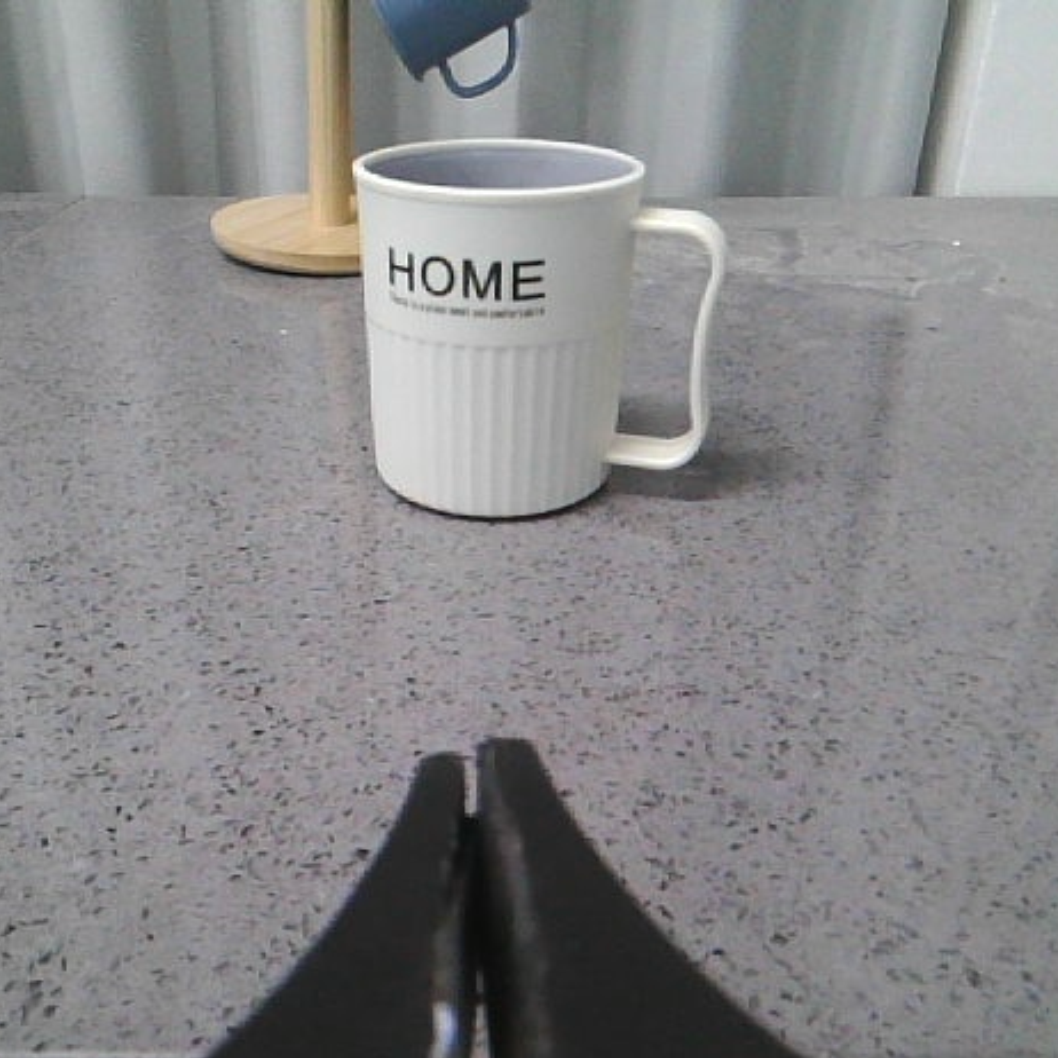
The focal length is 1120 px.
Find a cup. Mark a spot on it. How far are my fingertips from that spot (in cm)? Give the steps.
Where the fingertips would meet: pixel (487, 832), depth: about 11.7 cm
Cup: pixel (498, 241), depth: about 29.6 cm
Ahead = object depth - fingertip depth = 29.6 - 11.7 = 17.9 cm
Right of the fingertips: about 0.7 cm
Down from the fingertips: about -10.6 cm
Total distance = sqrt(ahead^2 + right^2 + down^2) = sqrt(17.9^2 + 0.7^2 + (-10.6)^2) = 20.8 cm
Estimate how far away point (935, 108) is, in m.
0.76
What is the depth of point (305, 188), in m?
0.76
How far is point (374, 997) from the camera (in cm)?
7.1
